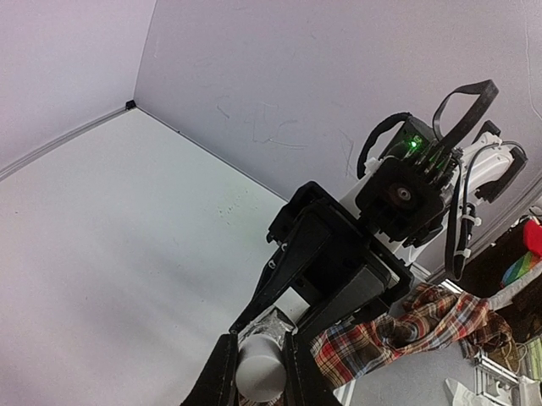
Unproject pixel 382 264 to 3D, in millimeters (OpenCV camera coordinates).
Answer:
(73, 41, 163)

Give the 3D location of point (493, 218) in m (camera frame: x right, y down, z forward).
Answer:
(0.585, 0.054, 0.573)

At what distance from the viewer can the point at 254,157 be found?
74.8 cm

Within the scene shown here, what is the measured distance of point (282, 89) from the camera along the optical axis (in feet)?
2.077

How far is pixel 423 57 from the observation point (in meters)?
0.477

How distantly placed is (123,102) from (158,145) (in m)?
0.230

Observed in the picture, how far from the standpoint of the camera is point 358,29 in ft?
1.637

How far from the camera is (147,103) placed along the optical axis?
2.585ft

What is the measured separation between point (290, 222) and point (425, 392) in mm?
595

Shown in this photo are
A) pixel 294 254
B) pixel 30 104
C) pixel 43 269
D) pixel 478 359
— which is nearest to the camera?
pixel 294 254

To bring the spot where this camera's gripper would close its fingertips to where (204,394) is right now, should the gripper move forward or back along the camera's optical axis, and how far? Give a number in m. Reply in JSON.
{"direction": "back", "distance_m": 0.035}

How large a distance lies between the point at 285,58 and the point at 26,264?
656 mm

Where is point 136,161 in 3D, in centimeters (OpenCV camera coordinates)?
(-29.7, -8.3, 62.6)

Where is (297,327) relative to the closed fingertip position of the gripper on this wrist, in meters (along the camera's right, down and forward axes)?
(0.017, 0.017, 0.047)

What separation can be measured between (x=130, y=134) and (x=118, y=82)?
6.59 inches

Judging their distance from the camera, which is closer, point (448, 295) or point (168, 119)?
point (448, 295)

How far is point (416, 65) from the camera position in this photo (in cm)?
49.1

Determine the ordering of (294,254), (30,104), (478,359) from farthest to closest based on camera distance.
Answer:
(478,359) → (30,104) → (294,254)

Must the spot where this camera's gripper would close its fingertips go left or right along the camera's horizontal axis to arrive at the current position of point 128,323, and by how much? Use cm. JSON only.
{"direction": "left", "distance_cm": 21.0}

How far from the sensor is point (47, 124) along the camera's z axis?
1.748 ft

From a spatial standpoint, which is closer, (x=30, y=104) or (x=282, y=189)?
(x=30, y=104)

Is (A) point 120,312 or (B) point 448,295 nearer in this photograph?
(A) point 120,312

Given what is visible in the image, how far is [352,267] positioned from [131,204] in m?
0.493

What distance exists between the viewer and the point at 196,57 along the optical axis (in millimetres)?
664

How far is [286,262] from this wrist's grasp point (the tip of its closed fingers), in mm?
65

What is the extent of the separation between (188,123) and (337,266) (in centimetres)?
69.6

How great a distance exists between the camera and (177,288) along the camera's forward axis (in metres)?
0.461
